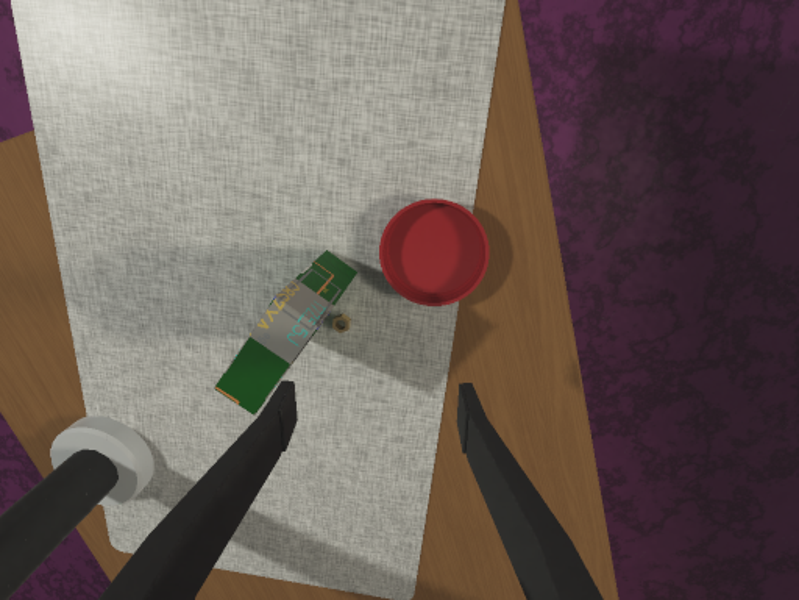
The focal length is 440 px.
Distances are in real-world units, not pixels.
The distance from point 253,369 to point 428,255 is 14 cm.
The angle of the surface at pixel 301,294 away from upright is 0°.
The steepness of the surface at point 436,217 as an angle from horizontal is 0°.
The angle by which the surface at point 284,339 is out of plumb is 90°.
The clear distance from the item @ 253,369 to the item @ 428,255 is 2 cm.
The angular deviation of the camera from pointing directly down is 21°.
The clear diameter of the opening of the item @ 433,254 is 7 cm.
